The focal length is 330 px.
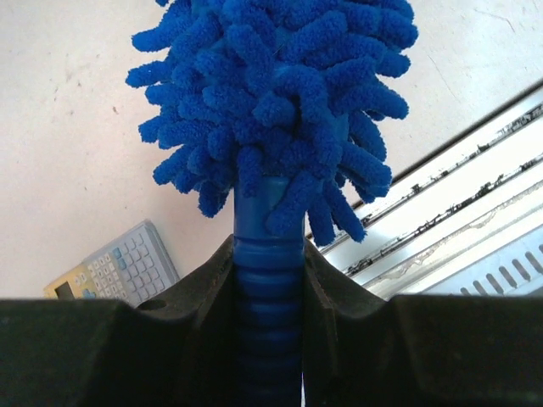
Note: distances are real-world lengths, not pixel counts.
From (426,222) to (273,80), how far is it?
0.235 meters

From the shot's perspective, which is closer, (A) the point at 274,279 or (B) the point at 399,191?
(A) the point at 274,279

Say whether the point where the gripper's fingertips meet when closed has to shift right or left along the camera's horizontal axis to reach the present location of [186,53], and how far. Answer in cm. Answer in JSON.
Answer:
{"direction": "left", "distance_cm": 2.4}

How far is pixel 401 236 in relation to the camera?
29.0 centimetres

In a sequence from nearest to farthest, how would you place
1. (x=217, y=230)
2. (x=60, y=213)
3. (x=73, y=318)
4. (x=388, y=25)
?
(x=73, y=318)
(x=388, y=25)
(x=217, y=230)
(x=60, y=213)

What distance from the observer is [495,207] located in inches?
10.62

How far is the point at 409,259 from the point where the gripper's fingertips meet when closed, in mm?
186

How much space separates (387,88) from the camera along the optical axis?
102 mm

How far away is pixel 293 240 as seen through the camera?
110 mm

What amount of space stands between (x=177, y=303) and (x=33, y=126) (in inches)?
17.67

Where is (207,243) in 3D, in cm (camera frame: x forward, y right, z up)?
(34.0, -6.6, -4.1)

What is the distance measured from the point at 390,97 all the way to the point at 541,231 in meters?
0.243

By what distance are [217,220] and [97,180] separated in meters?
0.159

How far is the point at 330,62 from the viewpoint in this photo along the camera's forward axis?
0.098 meters

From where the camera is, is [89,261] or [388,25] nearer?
[388,25]

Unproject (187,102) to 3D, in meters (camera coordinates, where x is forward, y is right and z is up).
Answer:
(0.099, -0.025, 0.030)

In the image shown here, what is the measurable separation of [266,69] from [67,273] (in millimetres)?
387

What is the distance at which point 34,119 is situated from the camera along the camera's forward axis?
16.15 inches

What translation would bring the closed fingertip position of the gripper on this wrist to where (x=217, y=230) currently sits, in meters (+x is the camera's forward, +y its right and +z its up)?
(0.188, -0.053, -0.009)

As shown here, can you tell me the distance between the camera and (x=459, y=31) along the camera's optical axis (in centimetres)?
27.7

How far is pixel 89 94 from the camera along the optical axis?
386mm

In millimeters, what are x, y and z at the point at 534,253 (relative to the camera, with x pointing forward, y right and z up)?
(262, 208, -40)

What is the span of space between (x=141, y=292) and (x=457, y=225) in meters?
0.310

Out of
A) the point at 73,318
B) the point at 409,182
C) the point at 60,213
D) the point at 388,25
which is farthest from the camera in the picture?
the point at 60,213

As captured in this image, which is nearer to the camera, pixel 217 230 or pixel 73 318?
pixel 73 318

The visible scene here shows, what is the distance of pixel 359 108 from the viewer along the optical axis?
0.101 meters

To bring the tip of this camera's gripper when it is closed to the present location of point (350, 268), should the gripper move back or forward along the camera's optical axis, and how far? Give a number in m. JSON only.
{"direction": "forward", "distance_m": 0.152}
